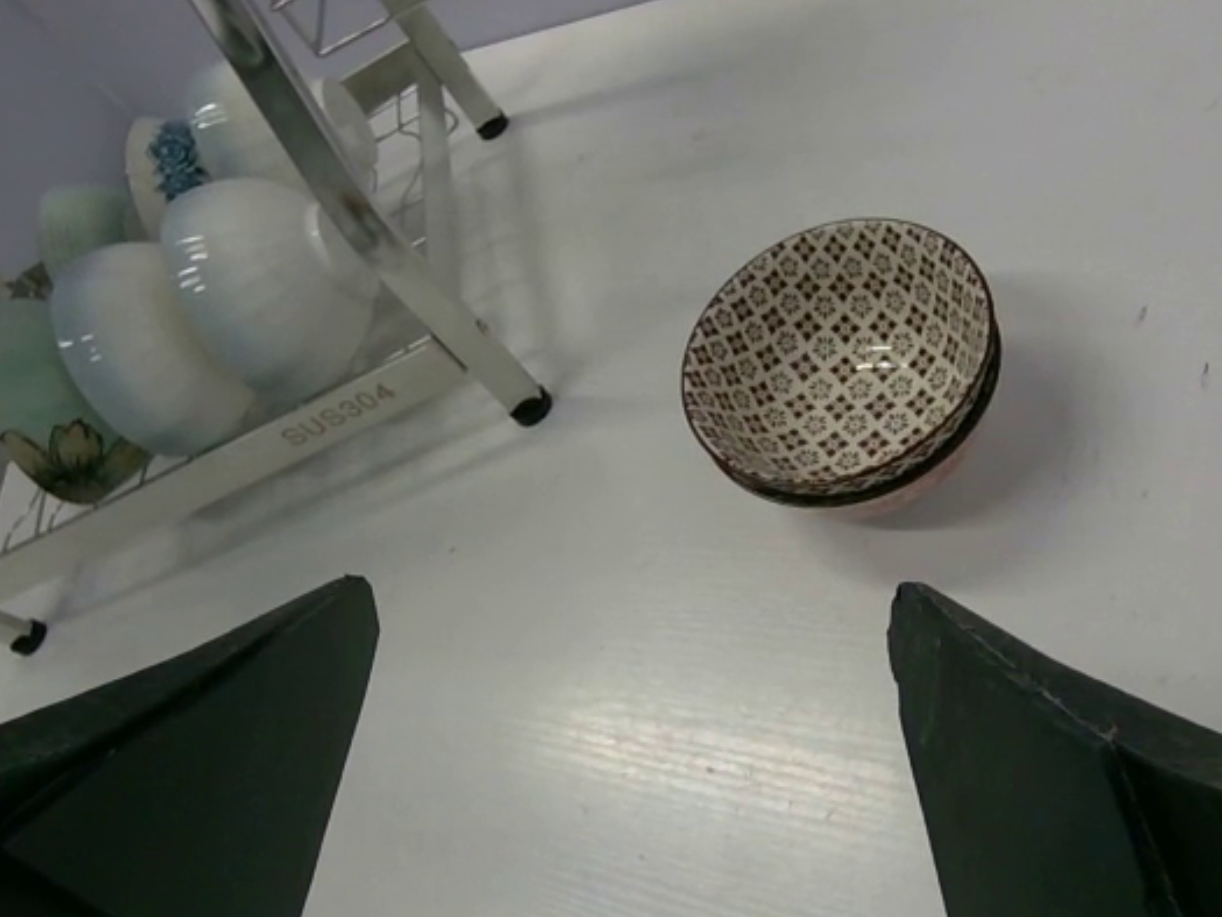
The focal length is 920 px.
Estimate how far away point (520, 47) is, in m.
0.67
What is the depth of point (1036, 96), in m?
0.45
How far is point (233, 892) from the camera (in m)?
0.10
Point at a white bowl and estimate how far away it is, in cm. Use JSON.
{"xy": [136, 359], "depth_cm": 45.0}
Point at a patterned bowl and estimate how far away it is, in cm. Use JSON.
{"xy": [834, 366], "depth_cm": 38.7}
